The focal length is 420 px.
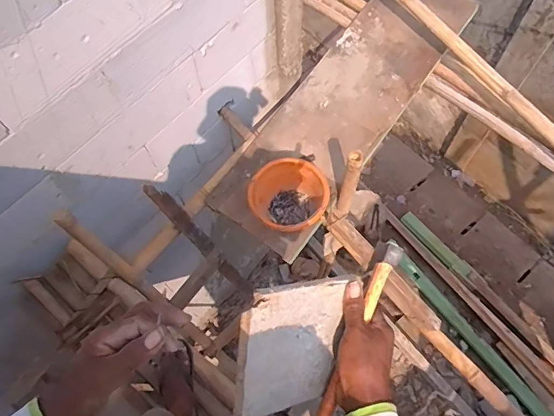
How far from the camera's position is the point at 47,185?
1.403m

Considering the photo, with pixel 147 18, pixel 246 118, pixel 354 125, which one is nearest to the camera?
pixel 147 18

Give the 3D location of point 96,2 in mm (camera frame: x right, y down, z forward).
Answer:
(-492, -560, 1150)

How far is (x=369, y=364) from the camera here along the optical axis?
0.452 metres

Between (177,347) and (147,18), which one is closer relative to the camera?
(177,347)

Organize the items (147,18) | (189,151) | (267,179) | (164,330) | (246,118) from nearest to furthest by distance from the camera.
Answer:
(164,330) < (147,18) < (267,179) < (189,151) < (246,118)

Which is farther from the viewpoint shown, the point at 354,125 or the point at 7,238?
the point at 354,125

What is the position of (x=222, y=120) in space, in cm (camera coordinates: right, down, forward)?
(-26.1, -42.2, 203.8)

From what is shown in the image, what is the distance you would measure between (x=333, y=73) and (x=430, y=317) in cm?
107.5

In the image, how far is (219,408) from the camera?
0.430 meters

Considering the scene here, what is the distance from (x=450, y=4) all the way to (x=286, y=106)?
0.893m

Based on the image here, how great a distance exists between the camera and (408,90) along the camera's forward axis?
174.3 cm

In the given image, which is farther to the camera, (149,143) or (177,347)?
(149,143)

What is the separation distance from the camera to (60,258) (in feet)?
5.197

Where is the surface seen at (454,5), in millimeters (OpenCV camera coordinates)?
(796, -913, 1901)

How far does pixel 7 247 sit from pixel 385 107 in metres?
1.495

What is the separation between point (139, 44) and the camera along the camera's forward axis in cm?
134.5

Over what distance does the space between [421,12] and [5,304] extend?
6.448 feet

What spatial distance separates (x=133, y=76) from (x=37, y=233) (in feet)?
2.116

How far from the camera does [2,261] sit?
1.452 meters

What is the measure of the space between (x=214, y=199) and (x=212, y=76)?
520 mm

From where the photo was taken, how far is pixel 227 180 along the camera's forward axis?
1.702m

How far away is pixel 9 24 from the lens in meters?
1.018
